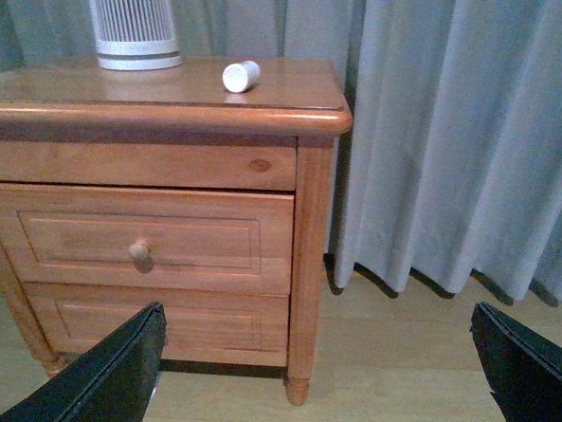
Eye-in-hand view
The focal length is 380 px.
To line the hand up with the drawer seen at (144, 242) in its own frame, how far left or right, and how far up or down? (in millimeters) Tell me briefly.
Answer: Go 187mm to the left and 179mm down.
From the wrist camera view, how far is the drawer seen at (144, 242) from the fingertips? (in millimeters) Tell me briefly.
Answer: Roughly 418mm.
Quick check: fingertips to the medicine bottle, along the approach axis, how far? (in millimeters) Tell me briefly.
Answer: It's 372mm.
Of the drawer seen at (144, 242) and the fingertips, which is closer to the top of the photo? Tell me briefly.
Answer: The drawer seen at (144, 242) is nearer the top of the photo than the fingertips.
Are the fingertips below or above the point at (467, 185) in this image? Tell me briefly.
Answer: In the image, the fingertips are below the point at (467, 185).
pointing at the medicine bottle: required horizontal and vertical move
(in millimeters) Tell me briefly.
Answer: Go 60mm to the left and 11mm up.
